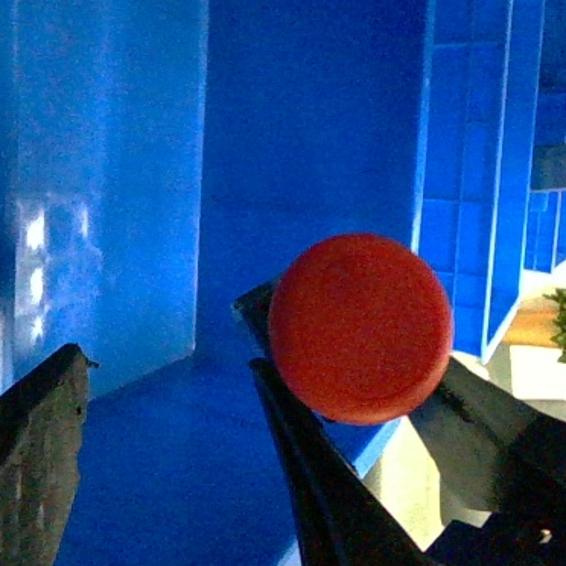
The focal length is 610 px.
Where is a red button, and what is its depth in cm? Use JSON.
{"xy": [359, 323], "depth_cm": 11.3}
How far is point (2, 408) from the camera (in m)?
0.081
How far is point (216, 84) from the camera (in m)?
0.446
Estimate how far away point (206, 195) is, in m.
0.454
